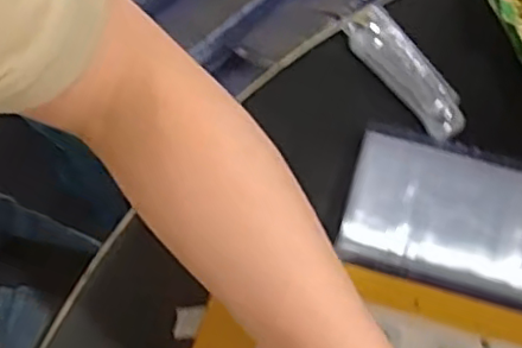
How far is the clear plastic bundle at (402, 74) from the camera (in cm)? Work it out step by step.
Edge pixels: (352, 13), (458, 136)
Physical size ≈ 11.7 cm
Size in pixels = √((458 − 352)² + (136 − 13)²) = 162 px
Focal length ≈ 710 px
Distance from the camera = focal length × physical size / size in pixels = 710 × 11.7 / 162 = 51.3 cm
